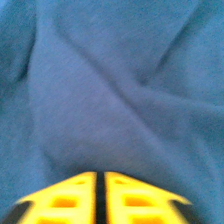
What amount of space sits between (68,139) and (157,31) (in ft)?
0.25

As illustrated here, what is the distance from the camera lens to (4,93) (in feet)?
0.34

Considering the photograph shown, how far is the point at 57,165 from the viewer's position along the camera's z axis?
0.322 ft

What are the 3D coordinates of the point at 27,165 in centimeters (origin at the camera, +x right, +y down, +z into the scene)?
(-4.8, 3.1, 10.1)

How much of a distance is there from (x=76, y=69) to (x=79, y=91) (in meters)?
0.01

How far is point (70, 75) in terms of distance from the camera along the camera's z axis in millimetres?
95

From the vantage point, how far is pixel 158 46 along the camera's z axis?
0.344 ft

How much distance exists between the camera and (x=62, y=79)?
0.10 metres

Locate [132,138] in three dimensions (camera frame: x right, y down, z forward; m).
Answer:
(0.010, 0.013, 0.092)

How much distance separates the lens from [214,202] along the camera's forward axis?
0.321ft

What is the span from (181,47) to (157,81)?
0.03 metres

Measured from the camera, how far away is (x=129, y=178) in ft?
0.27

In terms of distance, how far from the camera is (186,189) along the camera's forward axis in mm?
92

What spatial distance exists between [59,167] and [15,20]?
3.38 inches

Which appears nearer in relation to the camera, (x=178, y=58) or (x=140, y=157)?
(x=140, y=157)

